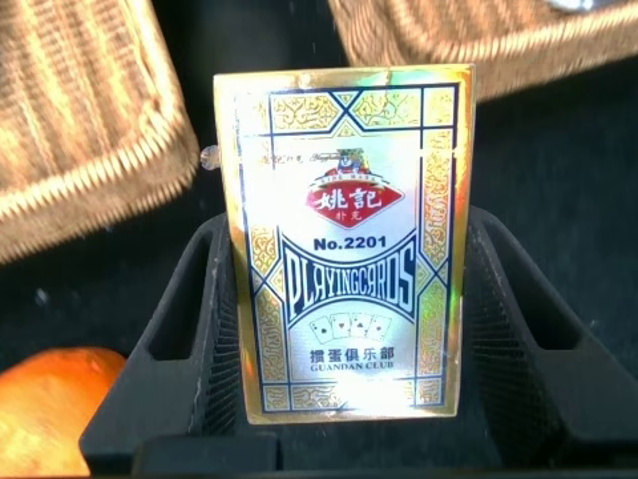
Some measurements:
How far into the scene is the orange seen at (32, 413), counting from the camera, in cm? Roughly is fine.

14cm

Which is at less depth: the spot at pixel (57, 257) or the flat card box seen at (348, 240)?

the flat card box seen at (348, 240)

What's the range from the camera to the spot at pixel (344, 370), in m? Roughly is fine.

0.11m

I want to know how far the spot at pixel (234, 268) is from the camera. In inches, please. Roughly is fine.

4in

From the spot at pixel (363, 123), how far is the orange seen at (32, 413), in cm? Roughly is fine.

14cm

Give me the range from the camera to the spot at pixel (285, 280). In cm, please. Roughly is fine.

11cm

